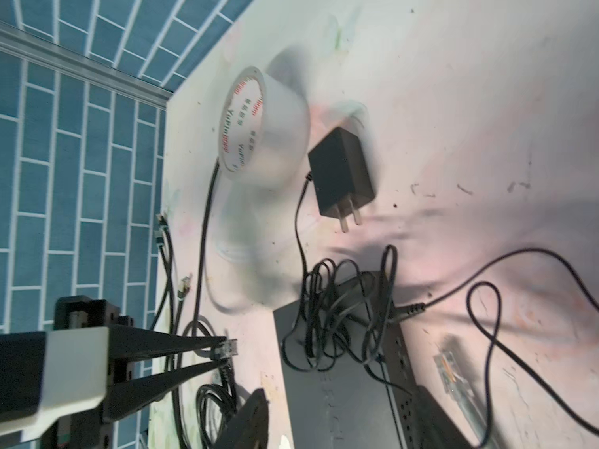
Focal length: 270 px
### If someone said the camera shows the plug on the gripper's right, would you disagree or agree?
disagree

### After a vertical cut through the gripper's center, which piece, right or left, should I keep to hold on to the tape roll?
left

